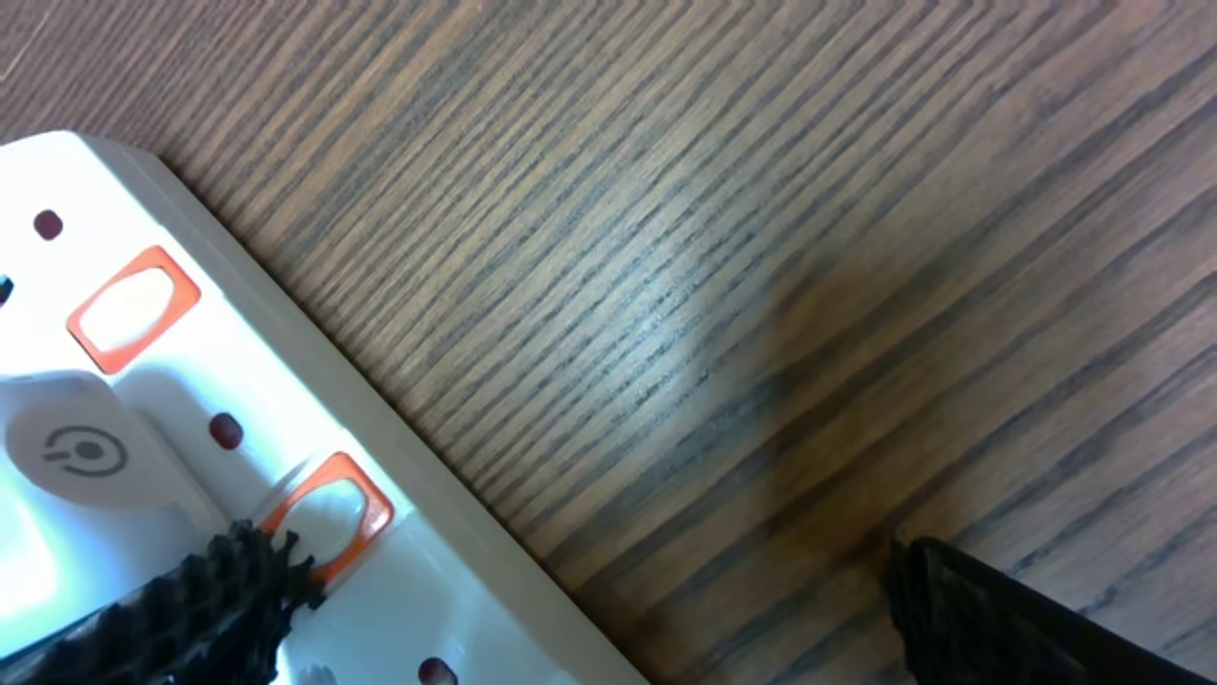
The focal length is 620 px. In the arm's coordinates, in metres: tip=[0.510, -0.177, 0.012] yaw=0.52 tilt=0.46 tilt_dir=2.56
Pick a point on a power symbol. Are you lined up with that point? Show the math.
Power symbol: pixel (78, 451)
Spot straight below the gripper: (625, 527)
Gap right in the picture ≈ -0.069 m
Gap up in the picture ≈ 0.019 m
Picture right, in the arm's axes = (cos(yaw), sin(yaw)) = (cos(0.52), sin(0.52)) = (0.868, 0.497)
Picture up, in the arm's axes = (-sin(yaw), cos(yaw)) = (-0.497, 0.868)
Move = gap right × picture right + gap up × picture up = -0.069 × (0.868, 0.497) + 0.019 × (-0.497, 0.868) = (-0.069, -0.018) m
Target = tip + move = (0.510, -0.177) + (-0.069, -0.018) = (0.441, -0.195) m
Distance to move = √((-0.069)² + (-0.018)²) = 0.071 m
Lined up (within 0.02 m)? 0.071 ≥ 0.02, so no
